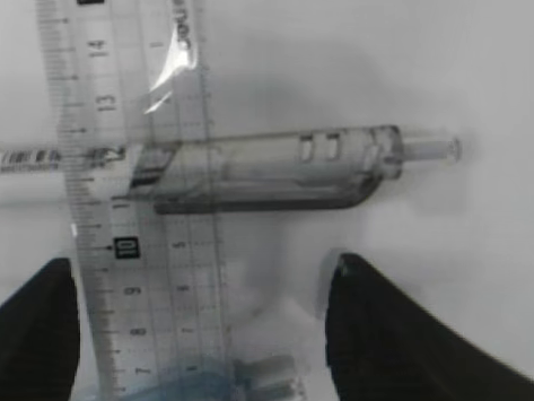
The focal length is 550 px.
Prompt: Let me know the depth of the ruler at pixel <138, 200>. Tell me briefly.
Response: 0.113 m.

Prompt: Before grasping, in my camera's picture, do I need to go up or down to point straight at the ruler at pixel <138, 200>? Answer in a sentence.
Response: That's a move up.

